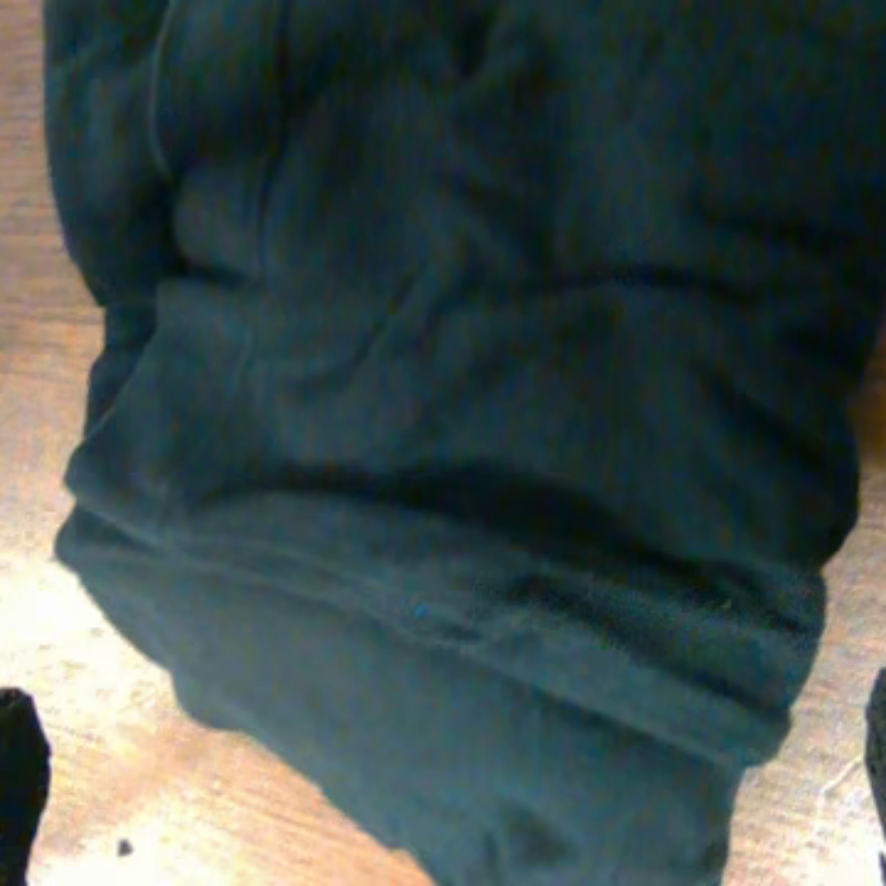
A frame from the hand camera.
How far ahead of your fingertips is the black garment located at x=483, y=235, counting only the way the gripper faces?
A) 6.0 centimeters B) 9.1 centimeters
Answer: A
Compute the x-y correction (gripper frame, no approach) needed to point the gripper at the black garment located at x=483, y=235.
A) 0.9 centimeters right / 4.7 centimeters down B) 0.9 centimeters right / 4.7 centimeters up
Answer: B
